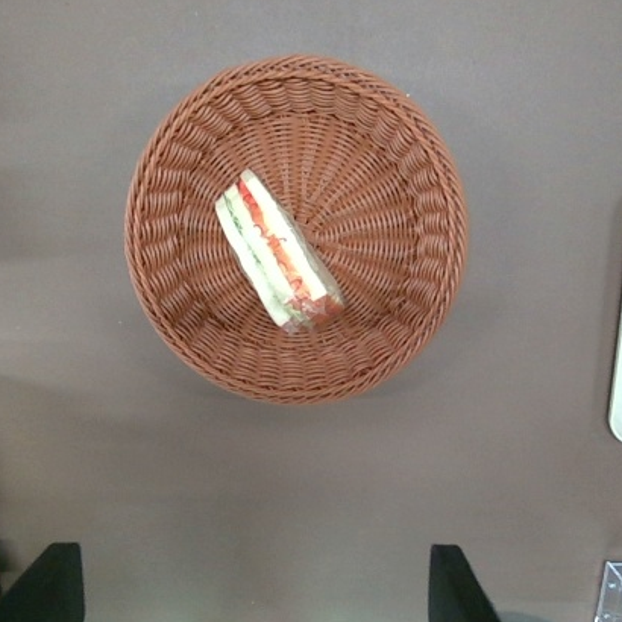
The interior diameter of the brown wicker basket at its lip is 11 in.
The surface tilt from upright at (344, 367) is 37 degrees.
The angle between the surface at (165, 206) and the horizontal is 59 degrees.
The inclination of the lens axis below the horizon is 77 degrees.
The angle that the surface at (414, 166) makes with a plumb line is 26 degrees.
